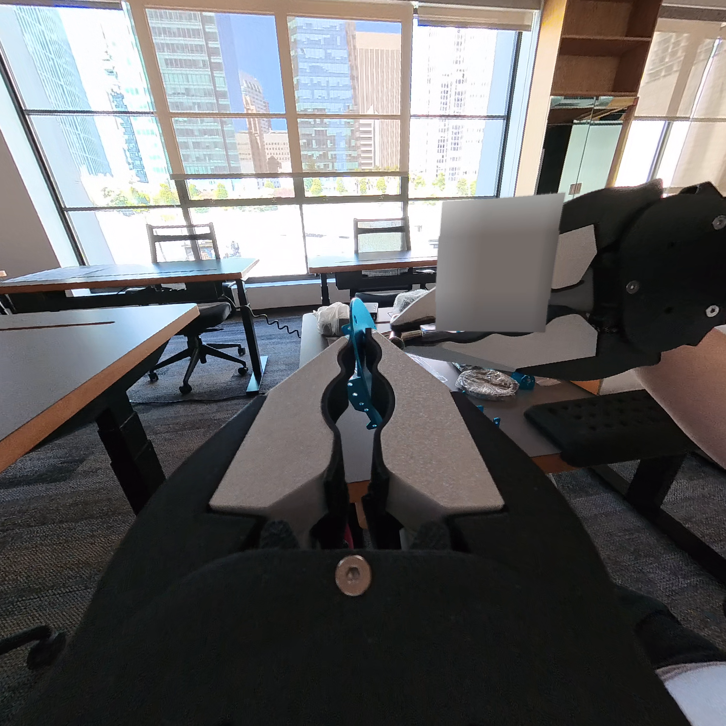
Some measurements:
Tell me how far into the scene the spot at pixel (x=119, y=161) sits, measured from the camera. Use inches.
Roughly 120.7 inches.
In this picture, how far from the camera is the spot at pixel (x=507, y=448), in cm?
Roughly 7.7 centimeters.
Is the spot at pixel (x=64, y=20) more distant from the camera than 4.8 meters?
No.
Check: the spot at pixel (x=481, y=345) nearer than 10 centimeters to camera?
No.
